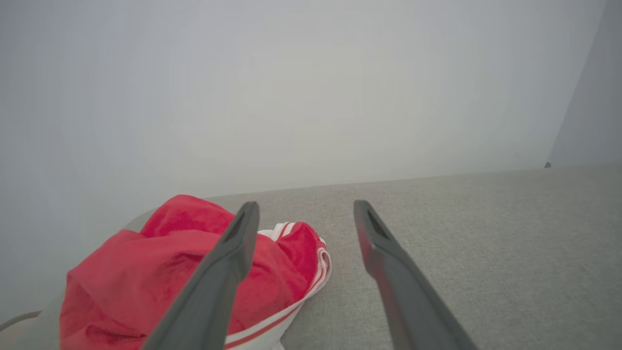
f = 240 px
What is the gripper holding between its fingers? Nothing
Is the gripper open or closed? Open
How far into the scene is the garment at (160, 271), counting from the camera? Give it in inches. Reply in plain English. The garment at (160, 271) has a depth from the camera of 6.7 in.
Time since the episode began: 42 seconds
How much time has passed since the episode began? 42 seconds have passed since the episode began.
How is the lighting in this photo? Soft and rather dim
